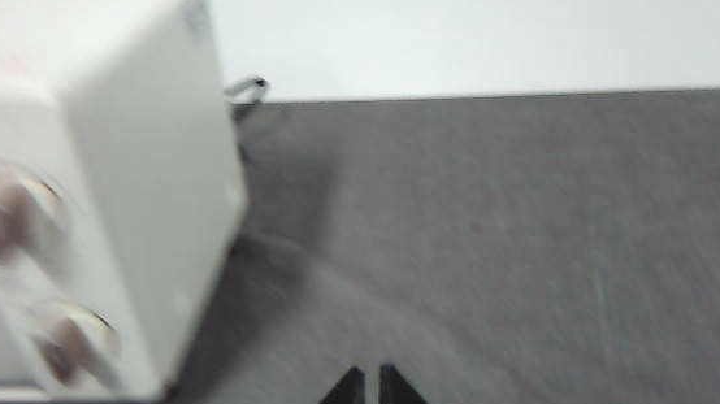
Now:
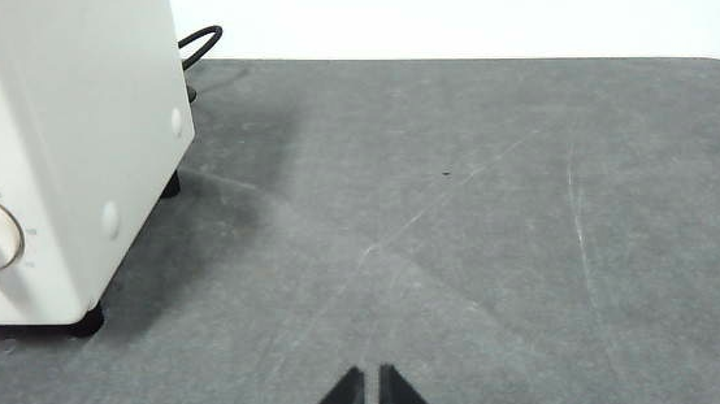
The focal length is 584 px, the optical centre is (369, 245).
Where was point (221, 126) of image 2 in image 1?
[267, 180]
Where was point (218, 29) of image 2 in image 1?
[264, 83]
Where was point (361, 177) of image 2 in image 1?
[396, 233]
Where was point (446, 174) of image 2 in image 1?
[475, 228]
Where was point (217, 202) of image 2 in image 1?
[267, 263]
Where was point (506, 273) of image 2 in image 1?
[528, 335]
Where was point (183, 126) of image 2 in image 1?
[236, 196]
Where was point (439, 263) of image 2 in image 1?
[467, 324]
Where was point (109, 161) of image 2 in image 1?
[179, 253]
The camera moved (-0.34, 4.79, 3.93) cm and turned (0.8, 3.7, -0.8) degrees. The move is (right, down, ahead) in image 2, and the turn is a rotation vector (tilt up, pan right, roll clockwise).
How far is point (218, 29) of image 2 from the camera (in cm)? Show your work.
Same point in image 1: (264, 83)
Lens distortion: small
Without the rotation = (264, 83) rotated by (-0.8, -3.7, 0.8) degrees = (227, 88)
Parallax in y = 88 − 29 = 59 px
Pixels from centre = 88 − 245 = -157 px
Depth = (focal length × move down − pixels from centre × move ahead) / parallax = (584 × 4.79 − (-157) × 3.93) / 59 = (2797.36 − (-617.01)) / 59 = 3414.37 / 59 = 57.9 cm
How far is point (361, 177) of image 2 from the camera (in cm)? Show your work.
Same point in image 1: (396, 233)
Lens distortion: small
Without the rotation = (396, 233) rotated by (-0.8, -3.7, 0.8) degrees = (358, 241)
Parallax in y = 241 − 177 = 64 px
Pixels from centre = 241 − 245 = -4 px
Depth = (focal length × move down − pixels from centre × move ahead) / parallax = (584 × 4.79 − (-4) × 3.93) / 64 = (2797.36 − (-15.72)) / 64 = 2813.08 / 64 = 44.0 cm
